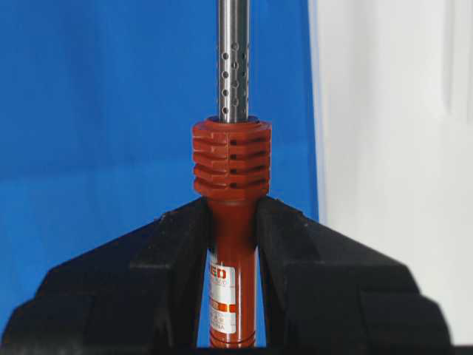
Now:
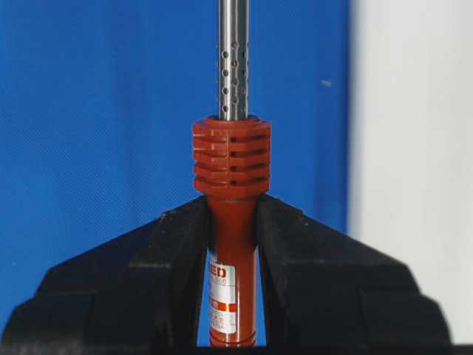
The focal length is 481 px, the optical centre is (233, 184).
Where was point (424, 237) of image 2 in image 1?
[370, 15]
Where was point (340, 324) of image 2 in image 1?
on the gripper
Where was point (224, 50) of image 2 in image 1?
moved
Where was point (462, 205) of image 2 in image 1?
out of view
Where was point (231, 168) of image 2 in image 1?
moved
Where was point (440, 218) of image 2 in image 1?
out of view
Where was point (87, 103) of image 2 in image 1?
out of view
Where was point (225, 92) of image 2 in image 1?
moved
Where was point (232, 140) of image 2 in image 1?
moved
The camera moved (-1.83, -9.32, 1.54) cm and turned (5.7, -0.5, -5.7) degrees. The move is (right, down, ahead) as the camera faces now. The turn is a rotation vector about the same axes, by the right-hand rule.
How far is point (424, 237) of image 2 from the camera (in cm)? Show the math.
Same point in image 1: (370, 15)
Lens distortion: small
Corrected for the turn = (370, 15) rotated by (-5.7, 0.5, 5.7) degrees = (384, 81)
Parallax in y = 81 - 237 = -156 px
Pixels from centre = 81 - 184 = -103 px
Depth = (focal length * move down - pixels from centre * move ahead) / parallax = (481 * (-9.32) - (-103) * 1.54) / (-156) = (-4482.92 - (-158.62)) / (-156) = -4324.3 / (-156) = 27.7 cm
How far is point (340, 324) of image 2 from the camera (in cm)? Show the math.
Same point in image 1: it moves with the camera, so can't triangulate
Depth by eye ~ 7.3 cm
